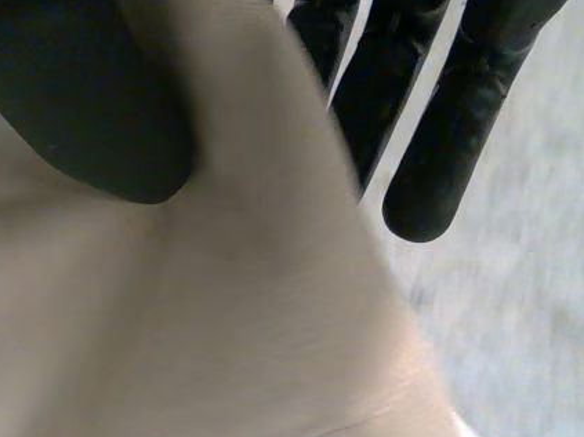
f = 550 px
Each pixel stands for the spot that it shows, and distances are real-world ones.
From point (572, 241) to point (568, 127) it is 0.11 m.
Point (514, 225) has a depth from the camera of 0.58 m.
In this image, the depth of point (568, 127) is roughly 0.56 m.
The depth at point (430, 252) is 0.62 m.
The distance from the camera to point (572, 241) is 0.56 m.
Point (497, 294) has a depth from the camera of 0.59 m.
